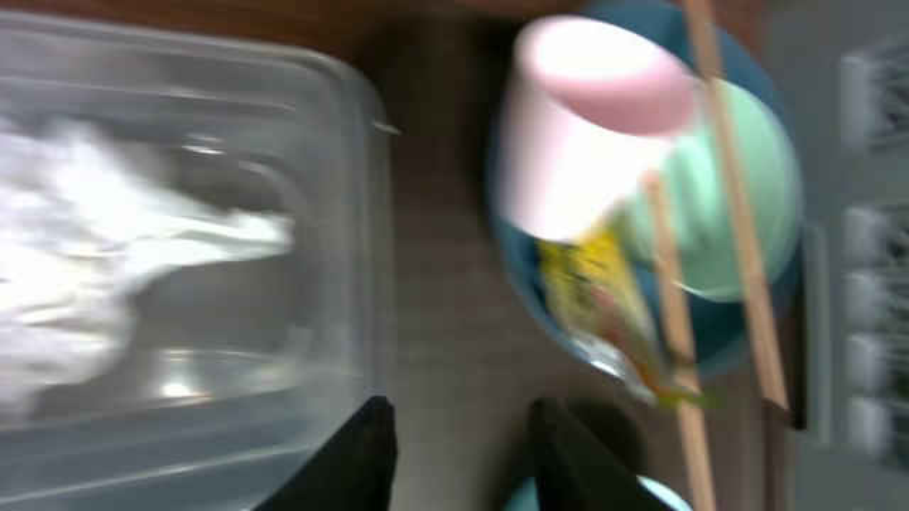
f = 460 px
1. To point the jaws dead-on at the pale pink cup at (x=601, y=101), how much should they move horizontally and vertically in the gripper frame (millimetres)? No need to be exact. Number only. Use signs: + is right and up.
(59, 47)
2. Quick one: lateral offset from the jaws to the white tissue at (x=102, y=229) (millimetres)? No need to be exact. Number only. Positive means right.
-130
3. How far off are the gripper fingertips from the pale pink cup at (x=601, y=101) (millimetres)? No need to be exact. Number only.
145
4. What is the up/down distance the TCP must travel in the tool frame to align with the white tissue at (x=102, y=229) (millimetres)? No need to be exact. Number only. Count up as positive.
7
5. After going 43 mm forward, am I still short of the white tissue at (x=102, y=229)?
yes
